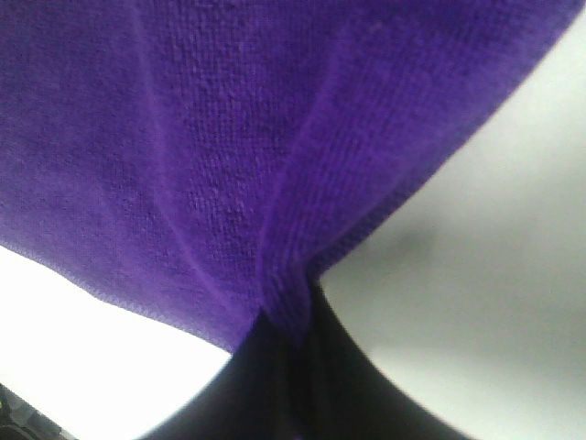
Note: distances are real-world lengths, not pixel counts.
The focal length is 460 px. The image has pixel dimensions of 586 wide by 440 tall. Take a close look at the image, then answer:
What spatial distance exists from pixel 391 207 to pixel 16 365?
0.225m

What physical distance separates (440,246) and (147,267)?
85 mm

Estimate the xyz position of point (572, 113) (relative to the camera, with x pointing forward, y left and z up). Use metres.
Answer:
(0.076, -0.046, 0.015)

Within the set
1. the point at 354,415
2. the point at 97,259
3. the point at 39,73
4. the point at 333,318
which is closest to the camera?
the point at 354,415

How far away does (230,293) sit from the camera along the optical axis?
0.124 meters

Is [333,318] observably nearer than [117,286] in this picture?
Yes

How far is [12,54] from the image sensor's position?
0.122m

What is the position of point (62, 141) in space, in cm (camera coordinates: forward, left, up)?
(13.0, 6.5, 1.8)

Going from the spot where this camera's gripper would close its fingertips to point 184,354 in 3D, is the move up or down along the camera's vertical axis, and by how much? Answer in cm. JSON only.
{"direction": "down", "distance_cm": 2.1}

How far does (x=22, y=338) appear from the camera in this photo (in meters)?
0.215

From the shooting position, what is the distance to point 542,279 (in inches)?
3.56

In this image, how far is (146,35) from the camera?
0.103 m

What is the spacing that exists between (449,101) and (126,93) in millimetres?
77

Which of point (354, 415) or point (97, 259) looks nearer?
point (354, 415)

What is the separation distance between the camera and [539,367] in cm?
10.0

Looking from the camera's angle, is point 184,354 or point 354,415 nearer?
point 354,415

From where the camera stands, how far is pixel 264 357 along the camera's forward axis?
0.275 feet

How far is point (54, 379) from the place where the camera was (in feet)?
0.722

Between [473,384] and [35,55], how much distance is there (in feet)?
0.449

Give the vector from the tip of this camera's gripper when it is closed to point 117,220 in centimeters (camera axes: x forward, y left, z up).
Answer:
(1.4, 5.1, 2.7)

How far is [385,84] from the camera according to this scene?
88mm

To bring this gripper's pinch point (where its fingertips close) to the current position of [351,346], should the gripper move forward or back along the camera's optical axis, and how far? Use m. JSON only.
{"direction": "back", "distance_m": 0.032}

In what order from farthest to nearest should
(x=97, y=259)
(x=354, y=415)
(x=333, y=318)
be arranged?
(x=97, y=259) > (x=333, y=318) > (x=354, y=415)

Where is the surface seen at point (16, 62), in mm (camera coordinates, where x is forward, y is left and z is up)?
(123, 74, 38)

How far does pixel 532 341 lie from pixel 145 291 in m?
0.107

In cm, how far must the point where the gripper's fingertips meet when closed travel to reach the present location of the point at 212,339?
3.3

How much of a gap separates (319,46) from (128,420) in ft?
0.610
